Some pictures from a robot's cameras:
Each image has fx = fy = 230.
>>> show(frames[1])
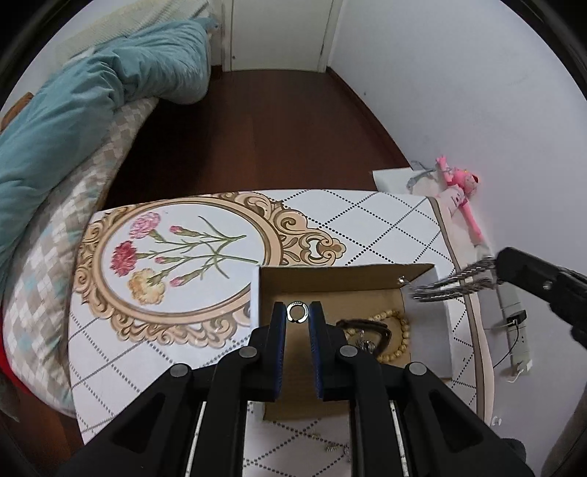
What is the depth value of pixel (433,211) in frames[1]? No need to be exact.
Looks like 33 cm.
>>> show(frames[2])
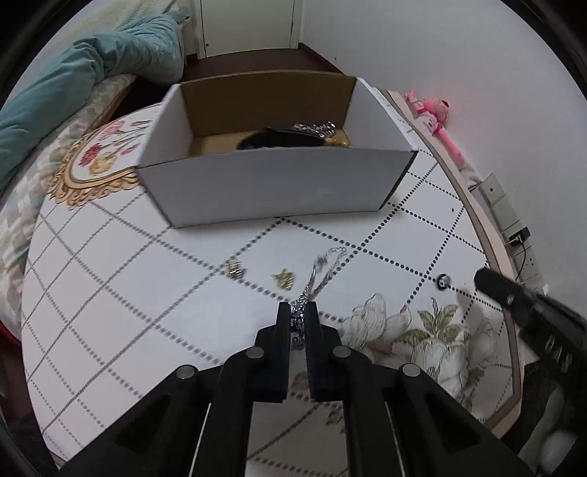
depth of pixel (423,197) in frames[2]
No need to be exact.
About 20 cm from the camera.
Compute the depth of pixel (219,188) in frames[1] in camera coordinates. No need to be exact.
84 cm.
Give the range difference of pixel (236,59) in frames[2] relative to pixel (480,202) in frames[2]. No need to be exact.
Pixel (236,59) in frames[2] is farther by 74 cm.
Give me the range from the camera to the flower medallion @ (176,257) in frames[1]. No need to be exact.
It's 24 cm away.
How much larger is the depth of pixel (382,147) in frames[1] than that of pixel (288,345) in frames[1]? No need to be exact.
Around 91 cm, I think.
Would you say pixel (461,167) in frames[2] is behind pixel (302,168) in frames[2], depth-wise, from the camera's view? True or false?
True
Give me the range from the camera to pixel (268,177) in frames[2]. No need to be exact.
The depth is 13 cm.
